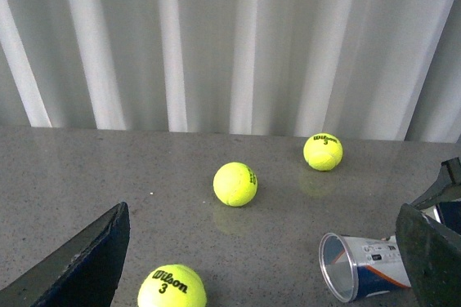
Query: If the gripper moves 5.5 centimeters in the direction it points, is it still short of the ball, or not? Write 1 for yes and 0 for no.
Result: 1
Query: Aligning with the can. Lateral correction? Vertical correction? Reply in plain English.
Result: Shift it 12.3 centimeters right and 19.6 centimeters down.
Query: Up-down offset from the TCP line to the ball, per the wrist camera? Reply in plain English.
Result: Jog 20.7 centimeters down.
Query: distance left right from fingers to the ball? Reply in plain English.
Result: That's 6.3 centimeters left.
